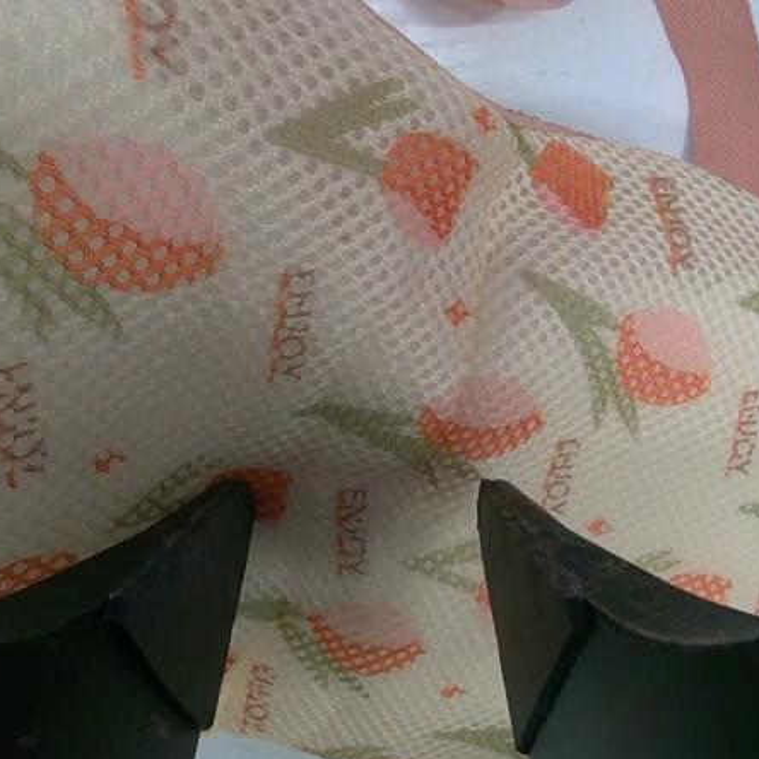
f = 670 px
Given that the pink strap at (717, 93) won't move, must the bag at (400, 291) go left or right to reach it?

right

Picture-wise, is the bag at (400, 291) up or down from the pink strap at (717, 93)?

down

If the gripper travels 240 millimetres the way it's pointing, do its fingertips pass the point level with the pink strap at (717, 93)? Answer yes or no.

yes

